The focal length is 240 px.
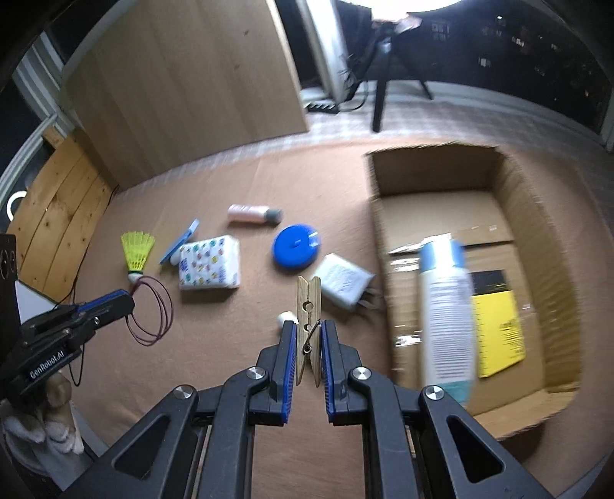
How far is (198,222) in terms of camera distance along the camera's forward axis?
324 millimetres

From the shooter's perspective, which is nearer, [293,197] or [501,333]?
[501,333]

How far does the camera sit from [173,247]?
0.284 meters

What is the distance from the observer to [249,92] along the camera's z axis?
0.992 feet

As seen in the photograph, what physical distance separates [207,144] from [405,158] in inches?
14.63

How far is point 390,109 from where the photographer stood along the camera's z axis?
34.3 centimetres

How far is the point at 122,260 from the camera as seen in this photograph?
35.2 centimetres

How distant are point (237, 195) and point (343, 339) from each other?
0.247 m

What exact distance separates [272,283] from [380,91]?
0.321 meters

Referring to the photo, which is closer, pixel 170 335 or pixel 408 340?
pixel 408 340

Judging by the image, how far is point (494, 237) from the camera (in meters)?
0.193

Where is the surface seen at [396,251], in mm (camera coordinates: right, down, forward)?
(86, -15, 219)

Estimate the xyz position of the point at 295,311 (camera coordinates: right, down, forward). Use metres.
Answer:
(-0.012, 0.044, 0.226)

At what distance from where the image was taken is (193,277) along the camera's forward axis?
245mm

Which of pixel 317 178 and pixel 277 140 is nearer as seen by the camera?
pixel 317 178

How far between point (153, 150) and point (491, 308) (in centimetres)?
63.6

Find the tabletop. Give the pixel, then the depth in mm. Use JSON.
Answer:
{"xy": [238, 330], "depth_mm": 233}

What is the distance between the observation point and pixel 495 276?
17.6 cm
